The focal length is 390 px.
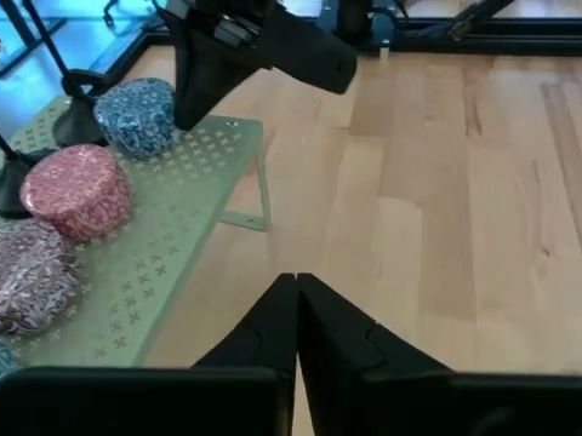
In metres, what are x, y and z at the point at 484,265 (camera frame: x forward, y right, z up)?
(0.387, 0.182, -0.046)

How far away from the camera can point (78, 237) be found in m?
0.240

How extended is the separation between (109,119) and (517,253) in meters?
0.383

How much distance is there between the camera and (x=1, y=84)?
7.551 ft

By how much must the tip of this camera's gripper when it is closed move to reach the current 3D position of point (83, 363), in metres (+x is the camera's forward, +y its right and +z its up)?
(0.092, -0.113, -0.059)

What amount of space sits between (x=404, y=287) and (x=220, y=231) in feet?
0.645

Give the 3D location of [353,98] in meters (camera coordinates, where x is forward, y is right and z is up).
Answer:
(0.564, 0.087, 0.168)

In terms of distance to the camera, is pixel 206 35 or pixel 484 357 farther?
pixel 484 357

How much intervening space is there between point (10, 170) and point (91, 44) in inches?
111.73

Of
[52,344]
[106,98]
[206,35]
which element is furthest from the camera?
[106,98]

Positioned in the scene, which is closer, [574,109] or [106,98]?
[106,98]

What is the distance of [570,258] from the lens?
0.388 meters

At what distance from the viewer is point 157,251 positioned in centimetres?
24.6

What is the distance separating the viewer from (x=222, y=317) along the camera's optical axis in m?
0.363

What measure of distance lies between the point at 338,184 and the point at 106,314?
307 mm

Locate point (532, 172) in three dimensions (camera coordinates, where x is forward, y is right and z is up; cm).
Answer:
(45.9, 26.8, 5.0)

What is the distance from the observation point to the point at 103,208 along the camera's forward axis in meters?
0.236

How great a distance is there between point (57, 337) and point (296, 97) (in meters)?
0.459

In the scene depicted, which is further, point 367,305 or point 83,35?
point 83,35

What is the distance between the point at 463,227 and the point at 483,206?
0.037 metres

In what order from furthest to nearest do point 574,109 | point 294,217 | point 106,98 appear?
point 574,109
point 294,217
point 106,98

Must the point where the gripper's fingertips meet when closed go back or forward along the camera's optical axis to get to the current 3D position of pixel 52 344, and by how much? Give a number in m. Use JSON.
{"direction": "forward", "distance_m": 0.100}

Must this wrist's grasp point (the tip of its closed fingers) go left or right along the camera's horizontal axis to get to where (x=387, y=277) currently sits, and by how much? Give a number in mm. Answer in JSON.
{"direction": "right", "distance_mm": 90}

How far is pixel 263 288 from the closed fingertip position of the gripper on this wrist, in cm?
27.7

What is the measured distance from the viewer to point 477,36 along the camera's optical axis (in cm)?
61.0

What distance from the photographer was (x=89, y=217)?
23.1cm

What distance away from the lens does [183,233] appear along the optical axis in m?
0.255
